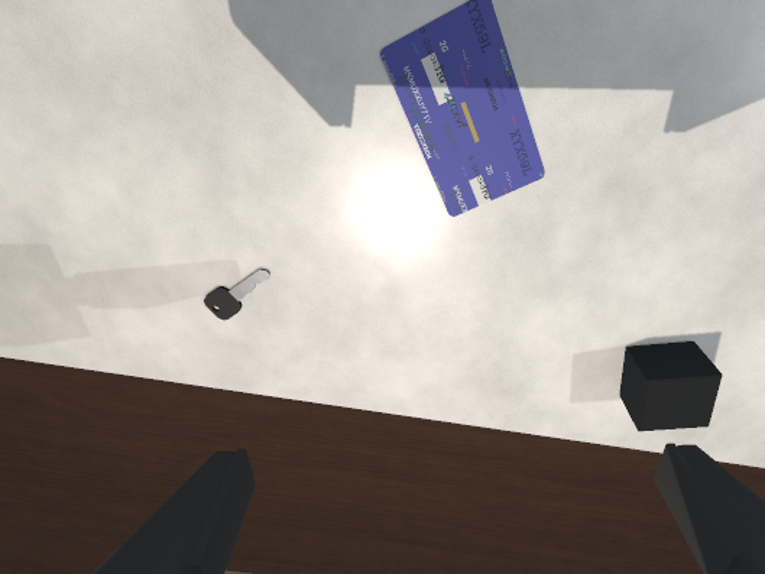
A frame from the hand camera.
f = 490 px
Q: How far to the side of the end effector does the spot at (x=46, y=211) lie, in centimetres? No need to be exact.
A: left 21 cm
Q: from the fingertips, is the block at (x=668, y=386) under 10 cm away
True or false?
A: false
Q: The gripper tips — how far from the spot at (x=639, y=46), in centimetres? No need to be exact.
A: 21 cm
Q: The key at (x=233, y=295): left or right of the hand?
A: left
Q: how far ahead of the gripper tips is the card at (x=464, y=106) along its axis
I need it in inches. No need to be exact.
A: 7 in
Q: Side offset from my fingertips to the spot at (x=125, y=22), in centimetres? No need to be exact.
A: left 14 cm
